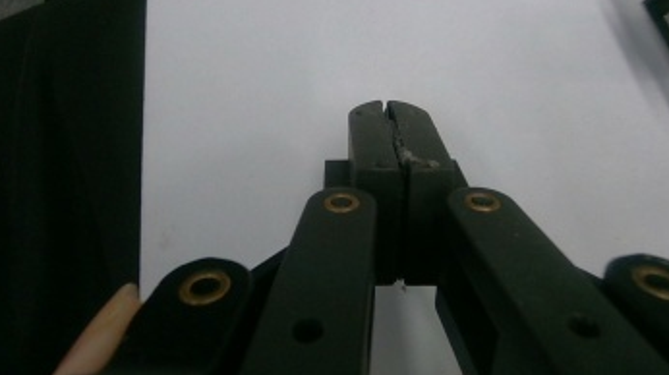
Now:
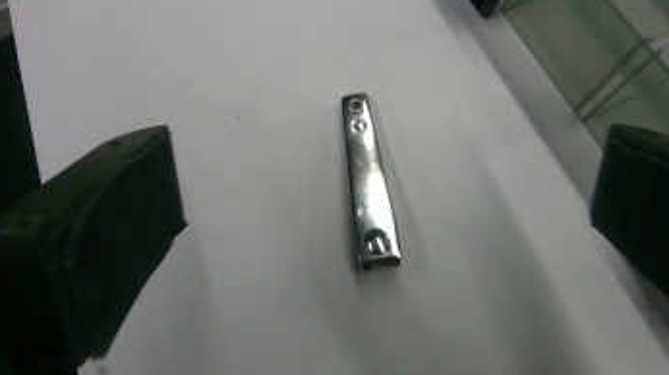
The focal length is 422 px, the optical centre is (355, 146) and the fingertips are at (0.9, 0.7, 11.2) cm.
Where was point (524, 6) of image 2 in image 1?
out of view
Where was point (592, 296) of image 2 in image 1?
out of view
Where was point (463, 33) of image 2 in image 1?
[648, 83]
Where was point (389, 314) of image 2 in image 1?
out of view
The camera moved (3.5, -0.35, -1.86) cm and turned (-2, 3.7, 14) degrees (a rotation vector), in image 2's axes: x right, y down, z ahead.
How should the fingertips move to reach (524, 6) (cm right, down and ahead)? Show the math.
Match in image 1: out of view, so can't triangulate
Estimated depth ≈ 13.4 cm
Right of the camera = (x − centre x) × depth ÷ focal length = (524 − 355) × 13.4 ÷ 422 = 5.4 cm
Down from the camera = (y − centre y) × depth ÷ focal length = (6 − 146) × 13.4 ÷ 422 = -4.4 cm
From the fingertips = (right, down, depth) − fingertips = (5.4, -4.4, 13.4) − (0.9, 0.7, 11.2) = (4.5, -5.1, 2.2) cm
Between the fingers? no
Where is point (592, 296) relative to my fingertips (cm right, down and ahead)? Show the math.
Match in image 1: out of view, so can't triangulate
Estimated depth ≈ 11.9 cm
Right of the camera = (x − centre x) × depth ÷ focal length = (592 − 355) × 11.9 ÷ 422 = 6.7 cm
Down from the camera = (y − centre y) × depth ÷ focal length = (296 − 146) × 11.9 ÷ 422 = 4.2 cm
From the fingertips = (right, down, depth) − fingertips = (6.7, 4.2, 11.9) − (0.9, 0.7, 11.2) = (5.8, 3.5, 0.7) cm
Between the fingers? no
